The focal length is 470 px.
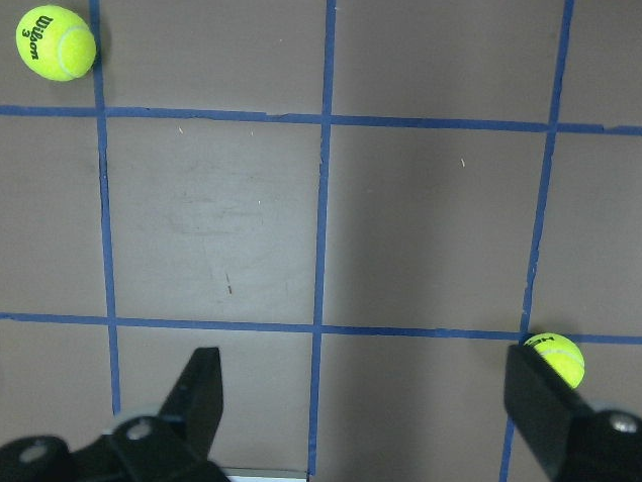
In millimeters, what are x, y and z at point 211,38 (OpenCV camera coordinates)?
(-113, -209, 489)

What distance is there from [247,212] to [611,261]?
41.3 cm

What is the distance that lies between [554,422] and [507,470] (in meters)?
0.56

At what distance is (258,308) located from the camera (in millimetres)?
550

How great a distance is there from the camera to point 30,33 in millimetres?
433

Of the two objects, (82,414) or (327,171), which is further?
(82,414)

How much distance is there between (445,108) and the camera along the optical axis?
19.60 inches

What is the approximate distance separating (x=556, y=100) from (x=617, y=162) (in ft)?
0.32

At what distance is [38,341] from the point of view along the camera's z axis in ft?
1.85

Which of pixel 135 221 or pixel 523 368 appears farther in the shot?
pixel 135 221

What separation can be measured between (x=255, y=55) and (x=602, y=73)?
362mm

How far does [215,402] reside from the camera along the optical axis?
0.14 m

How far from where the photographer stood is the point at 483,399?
56.7cm

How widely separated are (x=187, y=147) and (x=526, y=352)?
0.45m

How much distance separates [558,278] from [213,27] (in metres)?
0.46

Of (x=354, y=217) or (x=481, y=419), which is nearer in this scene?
(x=354, y=217)

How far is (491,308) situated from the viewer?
0.54 m

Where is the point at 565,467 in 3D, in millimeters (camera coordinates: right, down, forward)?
(42, 39, 81)

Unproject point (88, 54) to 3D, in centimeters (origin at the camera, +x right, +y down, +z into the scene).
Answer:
(-22.8, -18.3, 46.5)

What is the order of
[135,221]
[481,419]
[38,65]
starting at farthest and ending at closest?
1. [481,419]
2. [135,221]
3. [38,65]

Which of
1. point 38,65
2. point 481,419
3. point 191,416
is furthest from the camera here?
point 481,419

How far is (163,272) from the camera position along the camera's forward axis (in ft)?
1.78

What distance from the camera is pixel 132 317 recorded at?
556mm
